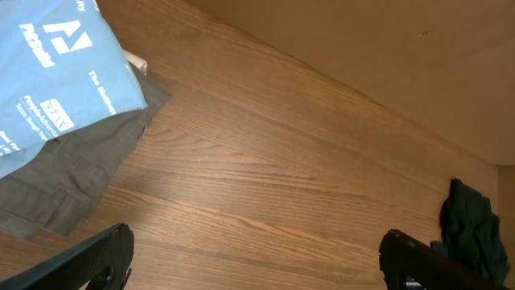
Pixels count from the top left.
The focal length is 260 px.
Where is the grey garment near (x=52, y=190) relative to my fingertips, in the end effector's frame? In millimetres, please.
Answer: Using the gripper's own axes, the move from the fingertips to the grey garment near (x=52, y=190) is 263 millimetres to the left, 124 millimetres down and 200 millimetres forward.
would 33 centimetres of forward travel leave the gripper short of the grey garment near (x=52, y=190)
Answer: no
